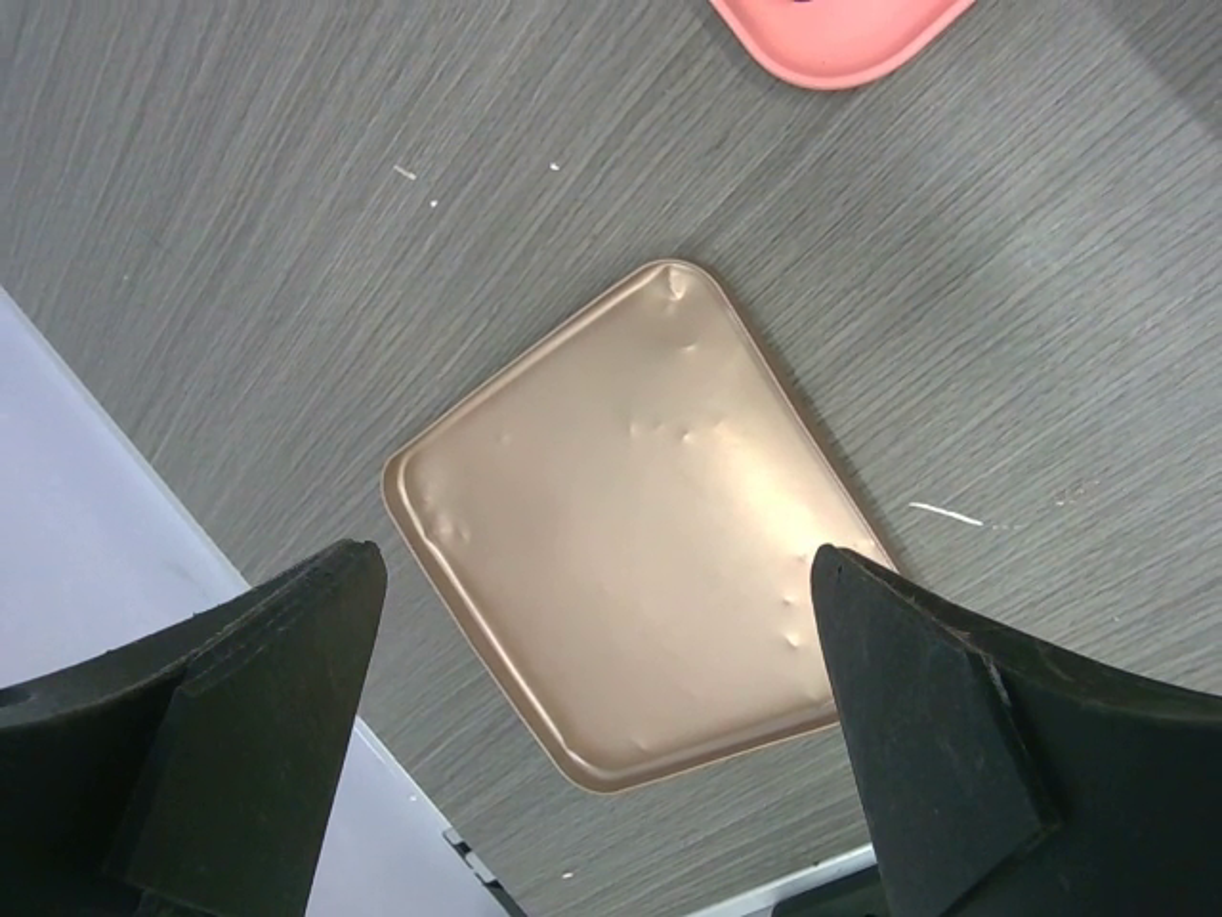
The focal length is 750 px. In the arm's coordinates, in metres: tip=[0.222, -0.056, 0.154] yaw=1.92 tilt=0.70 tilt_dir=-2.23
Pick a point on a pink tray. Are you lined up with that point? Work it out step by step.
Pink tray: at (816, 42)
Going straight down, the gripper lands at: (755, 408)
Gap right in the picture ≈ 0.014 m
Gap up in the picture ≈ 0.116 m
Picture right, in the arm's axes = (cos(yaw), sin(yaw)) = (cos(1.92), sin(1.92)) = (-0.342, 0.940)
Picture up, in the arm's axes = (-sin(yaw), cos(yaw)) = (-0.940, -0.342)
Move = gap right * picture right + gap up * picture up = 0.014 * (-0.342, 0.940) + 0.116 * (-0.940, -0.342) = (-0.114, -0.027) m
Goal = tip + move = (0.222, -0.056) + (-0.114, -0.027) = (0.108, -0.083) m
Distance to move = sqrt((-0.114)^2 + (-0.027)^2) = 0.117 m
Lined up (within 0.02 m)? 0.117 >= 0.02, so no
